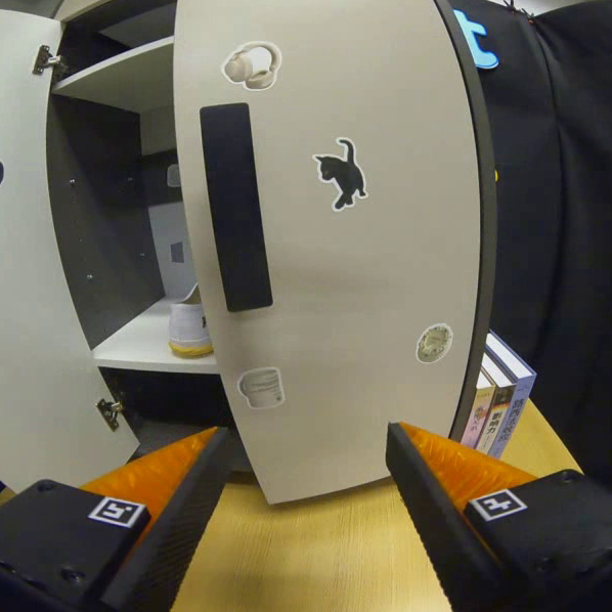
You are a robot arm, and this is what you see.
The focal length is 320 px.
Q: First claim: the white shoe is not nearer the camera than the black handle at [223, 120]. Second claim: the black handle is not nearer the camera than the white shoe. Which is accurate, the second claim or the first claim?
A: the first claim
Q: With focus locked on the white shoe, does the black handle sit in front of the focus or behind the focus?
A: in front of the focus
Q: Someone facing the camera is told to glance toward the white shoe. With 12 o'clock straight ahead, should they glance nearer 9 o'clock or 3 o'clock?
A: 3 o'clock
